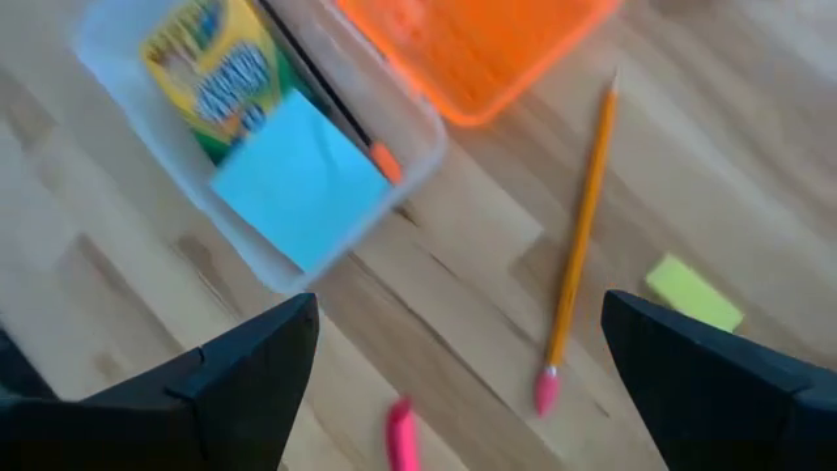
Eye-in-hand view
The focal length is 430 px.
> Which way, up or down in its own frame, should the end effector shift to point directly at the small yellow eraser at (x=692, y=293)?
Down.
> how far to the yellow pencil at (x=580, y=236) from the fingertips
Around 15.4 cm.
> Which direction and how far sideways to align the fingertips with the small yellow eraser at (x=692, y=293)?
13.8 cm right.
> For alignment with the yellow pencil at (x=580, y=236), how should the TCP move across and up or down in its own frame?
7.6 cm right and 2.8 cm down.
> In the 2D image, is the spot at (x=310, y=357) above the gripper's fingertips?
No.
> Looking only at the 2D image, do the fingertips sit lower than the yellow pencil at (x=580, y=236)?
Yes.
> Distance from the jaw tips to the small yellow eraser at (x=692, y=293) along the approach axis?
Around 11.6 cm.
